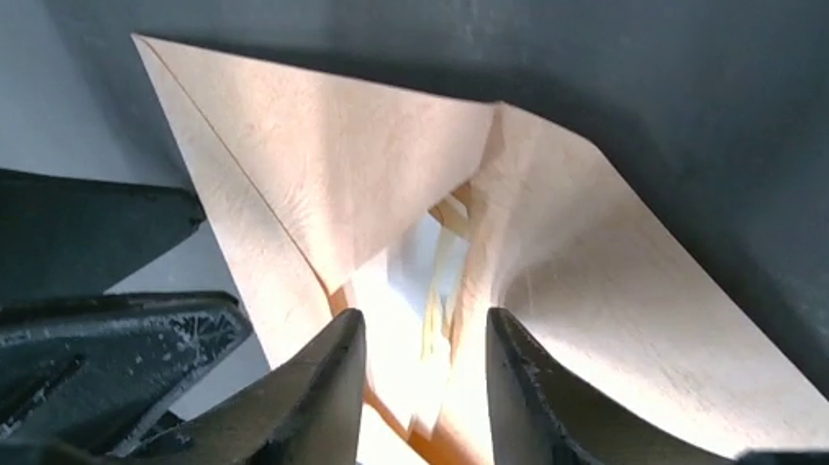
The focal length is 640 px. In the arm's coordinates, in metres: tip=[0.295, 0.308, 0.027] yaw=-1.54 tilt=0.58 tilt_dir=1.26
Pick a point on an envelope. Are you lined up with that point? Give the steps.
Envelope: pixel (425, 212)
Spot straight below the gripper: (452, 288)
Error right in the image: about -0.007 m
Error up in the image: about 0.022 m
Image right, in the arm's axes = (cos(yaw), sin(yaw)) = (cos(-1.54), sin(-1.54)) = (0.031, -1.000)
Image up, in the arm's axes = (-sin(yaw), cos(yaw)) = (1.000, 0.031)
Move = error right * image right + error up * image up = -0.007 * (0.031, -1.000) + 0.022 * (1.000, 0.031) = (0.022, 0.008) m
Goal = tip + move = (0.295, 0.308) + (0.022, 0.008) = (0.317, 0.316) m
Length of the move = sqrt(0.022^2 + 0.008^2) = 0.023 m
Lined up (within 0.02 m)? 0.023 >= 0.02, so no
